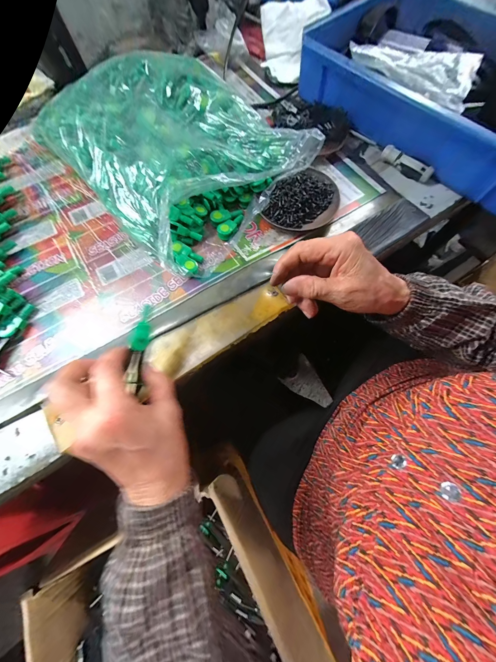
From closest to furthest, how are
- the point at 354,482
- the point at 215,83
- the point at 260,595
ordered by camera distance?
the point at 354,482
the point at 260,595
the point at 215,83

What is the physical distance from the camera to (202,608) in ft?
0.543

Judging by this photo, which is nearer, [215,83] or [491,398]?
[491,398]

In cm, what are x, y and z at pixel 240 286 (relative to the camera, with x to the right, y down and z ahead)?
(-1.0, -5.5, 29.2)

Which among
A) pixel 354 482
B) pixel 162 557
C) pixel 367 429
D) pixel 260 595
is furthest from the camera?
pixel 260 595

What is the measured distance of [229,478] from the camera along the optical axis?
0.395m

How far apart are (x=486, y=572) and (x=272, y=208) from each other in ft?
1.207

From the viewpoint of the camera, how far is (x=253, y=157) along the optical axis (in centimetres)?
31.2

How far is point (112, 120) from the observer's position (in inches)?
12.02

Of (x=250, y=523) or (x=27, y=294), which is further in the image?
(x=250, y=523)

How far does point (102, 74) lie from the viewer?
1.068 ft

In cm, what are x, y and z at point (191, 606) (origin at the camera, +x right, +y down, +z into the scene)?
(-3.9, 18.9, 16.3)

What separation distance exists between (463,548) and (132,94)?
56.7 centimetres

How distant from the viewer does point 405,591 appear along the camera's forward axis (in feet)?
0.532

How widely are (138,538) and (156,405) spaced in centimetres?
9.1

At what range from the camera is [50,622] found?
317 mm

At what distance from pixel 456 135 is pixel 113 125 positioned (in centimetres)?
43.3

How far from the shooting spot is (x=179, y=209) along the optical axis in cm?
30.6

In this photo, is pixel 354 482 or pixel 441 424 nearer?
pixel 441 424

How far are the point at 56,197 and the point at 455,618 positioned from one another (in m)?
0.592

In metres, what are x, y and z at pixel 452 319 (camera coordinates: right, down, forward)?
(0.218, -0.012, 0.252)

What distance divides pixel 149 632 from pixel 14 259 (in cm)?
41.2

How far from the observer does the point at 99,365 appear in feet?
0.603
